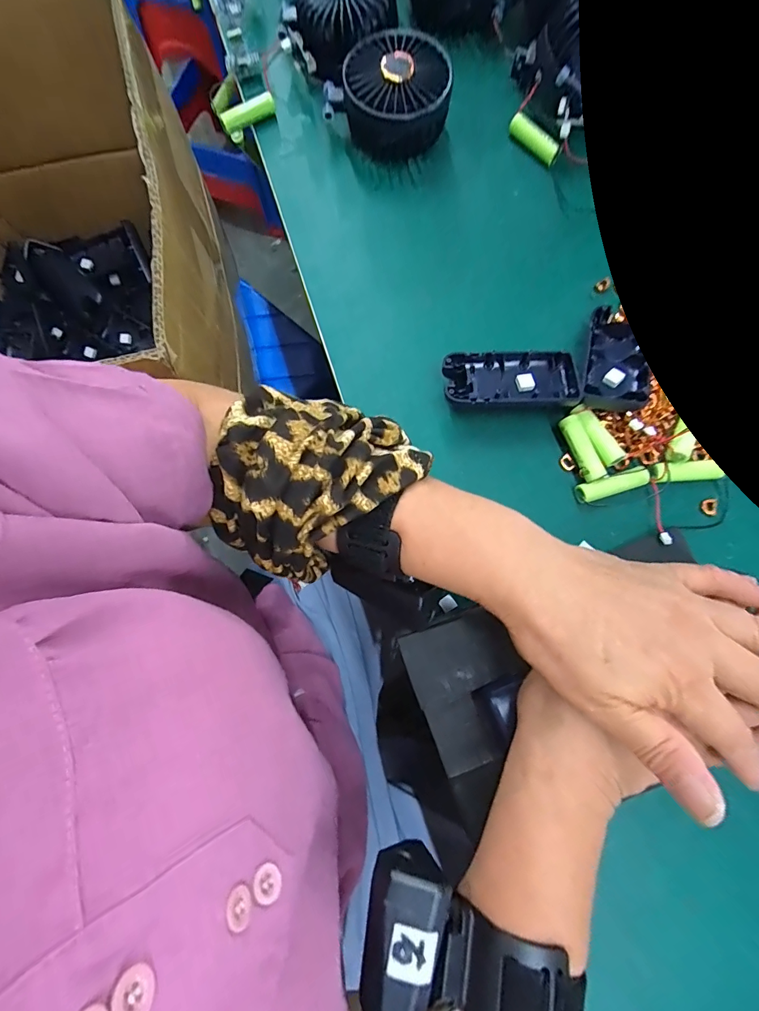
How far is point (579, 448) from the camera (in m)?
0.297
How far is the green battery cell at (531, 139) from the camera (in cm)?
35.6
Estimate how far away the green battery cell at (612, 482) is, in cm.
30.0
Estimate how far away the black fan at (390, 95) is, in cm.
34.6
